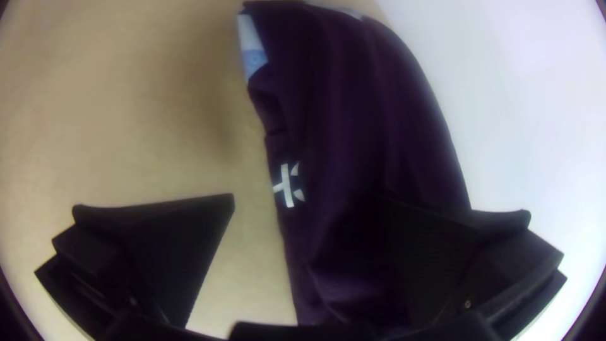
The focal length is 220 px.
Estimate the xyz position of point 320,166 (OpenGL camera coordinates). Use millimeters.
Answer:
(8, -10, -104)

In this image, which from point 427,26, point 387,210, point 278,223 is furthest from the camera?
point 427,26

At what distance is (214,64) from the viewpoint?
0.14m

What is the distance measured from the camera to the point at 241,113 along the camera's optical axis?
146 millimetres

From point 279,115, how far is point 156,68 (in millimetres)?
96

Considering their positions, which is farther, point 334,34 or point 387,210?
point 334,34

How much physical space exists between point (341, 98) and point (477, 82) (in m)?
0.38

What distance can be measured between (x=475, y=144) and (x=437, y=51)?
0.674 ft

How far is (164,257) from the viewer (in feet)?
0.14

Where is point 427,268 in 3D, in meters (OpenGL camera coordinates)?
(0.042, -0.042, -0.056)

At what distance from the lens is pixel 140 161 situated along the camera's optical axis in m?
0.10

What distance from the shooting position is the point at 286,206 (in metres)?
0.11

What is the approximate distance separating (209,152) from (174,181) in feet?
0.10

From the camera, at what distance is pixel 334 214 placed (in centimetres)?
9.8

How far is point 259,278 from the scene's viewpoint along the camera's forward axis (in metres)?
0.12

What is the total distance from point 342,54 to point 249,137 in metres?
0.08

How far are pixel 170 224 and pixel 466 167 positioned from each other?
0.49 meters

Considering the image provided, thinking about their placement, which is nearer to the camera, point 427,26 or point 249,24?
point 249,24

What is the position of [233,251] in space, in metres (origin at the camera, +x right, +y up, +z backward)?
(-0.045, -0.068, -0.121)

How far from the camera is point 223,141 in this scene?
13.5 cm

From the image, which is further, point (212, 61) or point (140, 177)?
point (212, 61)

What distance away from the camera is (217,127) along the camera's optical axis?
0.14 m

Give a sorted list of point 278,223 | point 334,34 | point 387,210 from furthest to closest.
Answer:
point 278,223 > point 334,34 > point 387,210
